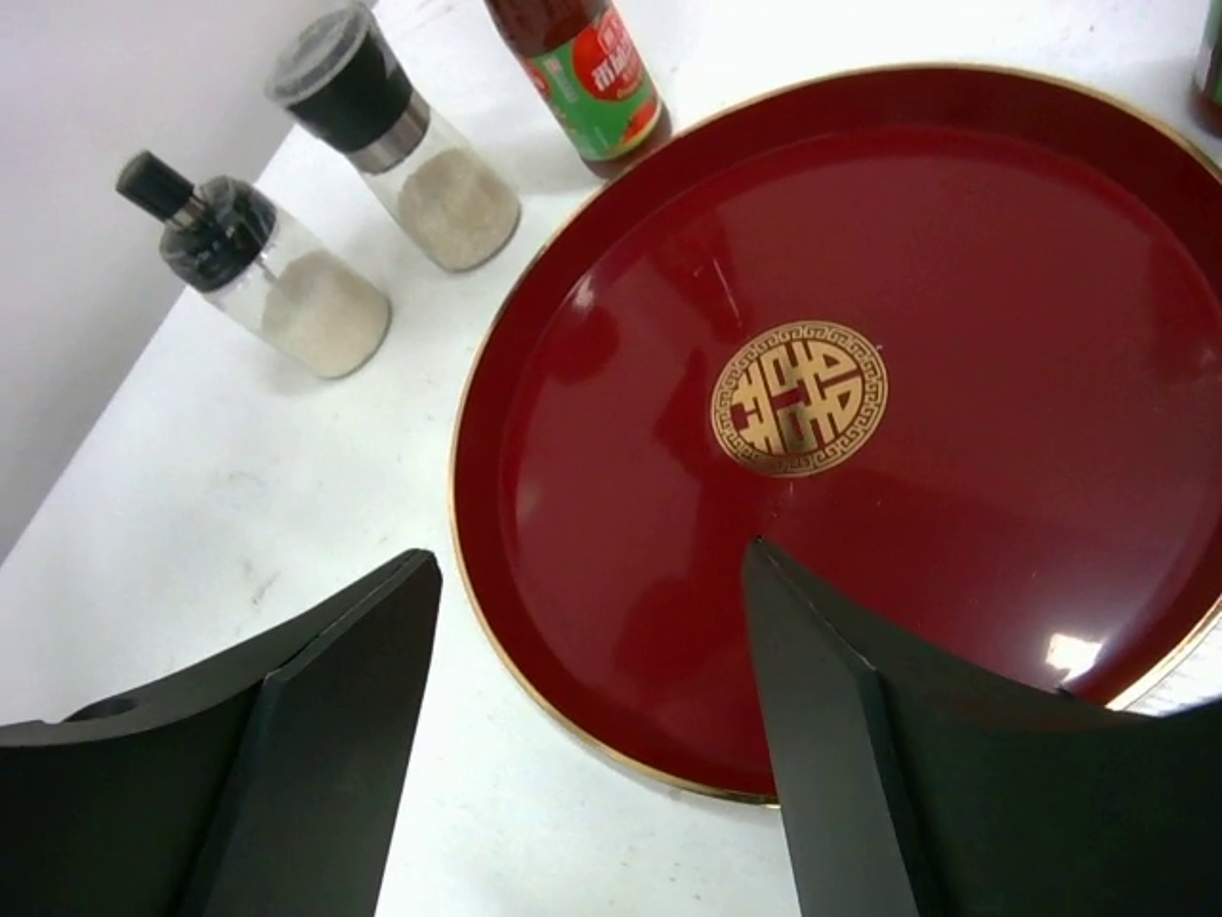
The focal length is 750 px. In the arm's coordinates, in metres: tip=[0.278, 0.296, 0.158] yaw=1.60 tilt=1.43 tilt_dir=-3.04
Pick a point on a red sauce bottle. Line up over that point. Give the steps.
Red sauce bottle: pixel (575, 48)
Where the gripper would land: (783, 706)
Offset right in the image ≈ -0.037 m
Offset up in the image ≈ 0.282 m
Image right, in the arm's axes = (cos(yaw), sin(yaw)) = (cos(1.60), sin(1.60)) = (-0.029, 1.000)
Image up, in the arm's axes = (-sin(yaw), cos(yaw)) = (-1.000, -0.029)
Move = offset right × image right + offset up × image up = -0.037 × (-0.029, 1.000) + 0.282 × (-1.000, -0.029) = (-0.281, -0.045) m
Goal = tip + move = (0.278, 0.296) + (-0.281, -0.045) = (-0.003, 0.251) m
Distance to move = √((-0.281)² + (-0.045)²) = 0.285 m
Lined up before the move (within 0.02 m)? 0.285 ≥ 0.02, so no
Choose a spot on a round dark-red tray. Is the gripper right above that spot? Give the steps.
Round dark-red tray: pixel (888, 325)
Where the gripper would land: (783, 706)
Offset right in the image ≈ 0.061 m
Offset up in the image ≈ 0.138 m
Image right, in the arm's axes = (cos(yaw), sin(yaw)) = (cos(1.60), sin(1.60)) = (-0.029, 1.000)
Image up, in the arm's axes = (-sin(yaw), cos(yaw)) = (-1.000, -0.029)
Move = offset right × image right + offset up × image up = 0.061 × (-0.029, 1.000) + 0.138 × (-1.000, -0.029) = (-0.140, 0.057) m
Goal = tip + move = (0.278, 0.296) + (-0.140, 0.057) = (0.138, 0.353) m
Distance to move = √((-0.140)² + 0.057²) = 0.151 m
Lined up (within 0.02 m)? 0.151 ≥ 0.02, so no
